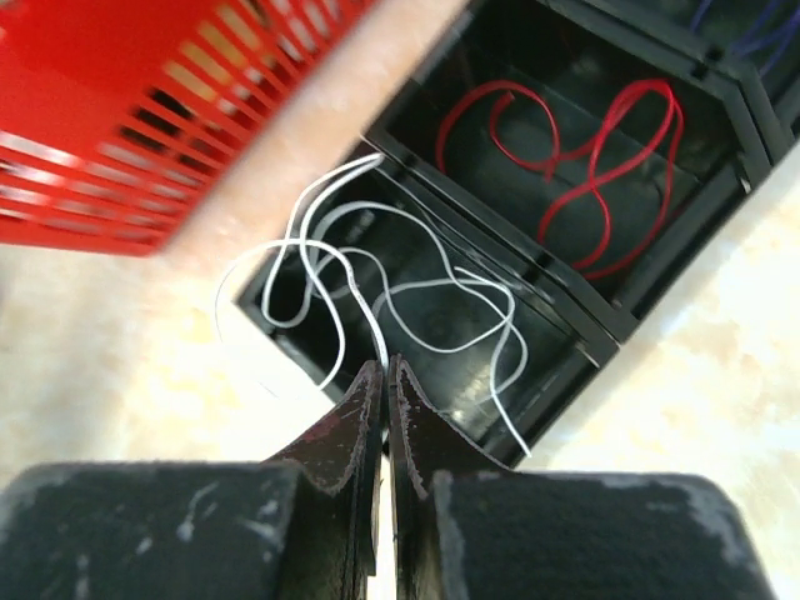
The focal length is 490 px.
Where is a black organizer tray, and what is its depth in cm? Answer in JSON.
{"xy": [563, 49], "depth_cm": 27.5}
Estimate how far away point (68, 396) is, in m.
0.416
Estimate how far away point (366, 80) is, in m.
0.367
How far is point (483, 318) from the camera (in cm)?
31.7
